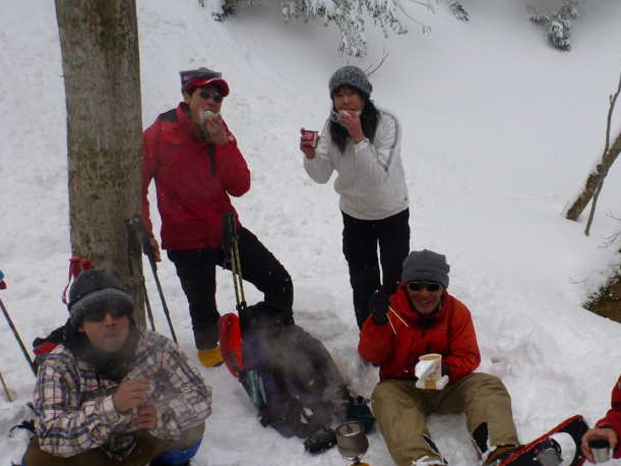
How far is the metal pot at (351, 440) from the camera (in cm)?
323.6
